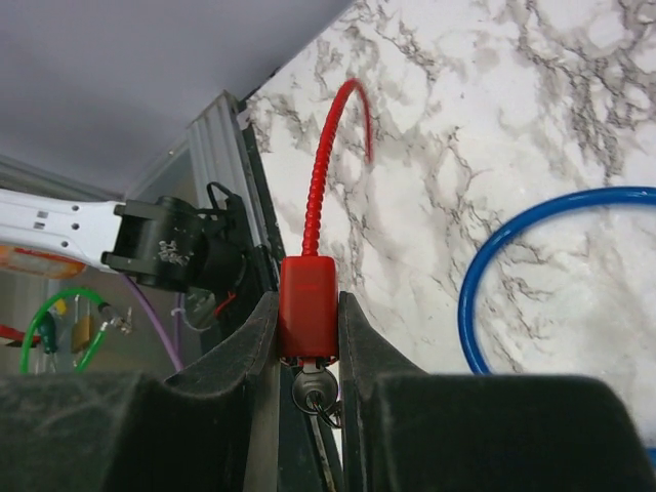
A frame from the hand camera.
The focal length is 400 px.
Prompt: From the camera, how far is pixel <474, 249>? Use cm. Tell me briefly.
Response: Measured from the camera, pixel <474, 249> is 33.2 cm away.

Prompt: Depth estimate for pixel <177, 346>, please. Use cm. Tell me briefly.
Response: The distance from the camera to pixel <177, 346> is 51.4 cm.

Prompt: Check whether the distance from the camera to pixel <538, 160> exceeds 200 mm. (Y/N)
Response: Y

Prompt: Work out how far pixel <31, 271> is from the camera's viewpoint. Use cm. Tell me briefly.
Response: Relative to the camera, pixel <31, 271> sits at a depth of 67.1 cm.

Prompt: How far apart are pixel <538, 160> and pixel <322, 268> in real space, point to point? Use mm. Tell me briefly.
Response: Pixel <538, 160> and pixel <322, 268> are 268 mm apart.

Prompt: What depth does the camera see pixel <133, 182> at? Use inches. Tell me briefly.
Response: Looking through the camera, pixel <133, 182> is about 27.6 in away.

